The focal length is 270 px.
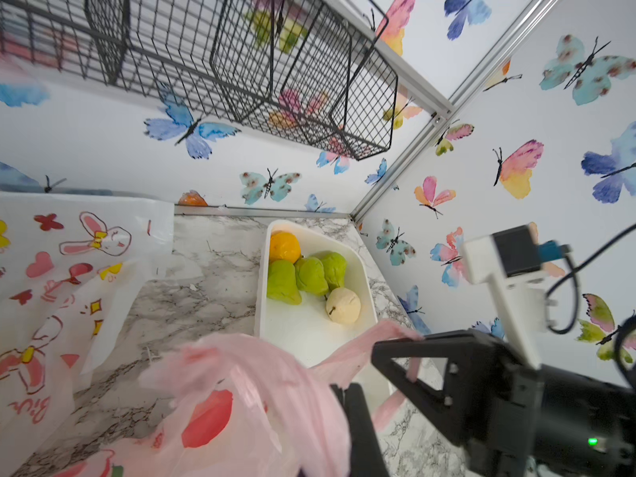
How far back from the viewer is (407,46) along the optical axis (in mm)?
503

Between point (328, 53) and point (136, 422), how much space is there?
21.15 inches

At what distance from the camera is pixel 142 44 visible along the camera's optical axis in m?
0.333

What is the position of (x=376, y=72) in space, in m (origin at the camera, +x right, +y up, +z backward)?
(0.111, 0.289, -0.498)

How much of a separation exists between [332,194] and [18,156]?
590 mm

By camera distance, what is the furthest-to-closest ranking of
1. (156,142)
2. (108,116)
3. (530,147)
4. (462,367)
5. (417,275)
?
(417,275)
(530,147)
(156,142)
(108,116)
(462,367)

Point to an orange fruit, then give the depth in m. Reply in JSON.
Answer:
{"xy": [284, 247], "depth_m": 0.527}

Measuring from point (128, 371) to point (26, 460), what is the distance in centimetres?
9.6

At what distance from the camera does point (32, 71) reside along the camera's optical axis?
0.320m

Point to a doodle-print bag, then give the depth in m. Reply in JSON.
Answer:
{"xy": [33, 289], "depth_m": 0.284}

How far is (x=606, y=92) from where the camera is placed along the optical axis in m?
0.484

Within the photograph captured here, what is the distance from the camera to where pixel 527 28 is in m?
0.562

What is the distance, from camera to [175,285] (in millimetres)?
437

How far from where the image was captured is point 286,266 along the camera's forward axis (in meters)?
0.506

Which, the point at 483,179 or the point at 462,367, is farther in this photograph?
the point at 483,179

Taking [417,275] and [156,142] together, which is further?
[417,275]

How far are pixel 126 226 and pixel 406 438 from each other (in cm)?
59.7

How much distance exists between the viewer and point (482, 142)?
2.113ft

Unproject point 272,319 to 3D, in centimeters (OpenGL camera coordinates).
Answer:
(-8.2, -13.9, -49.3)
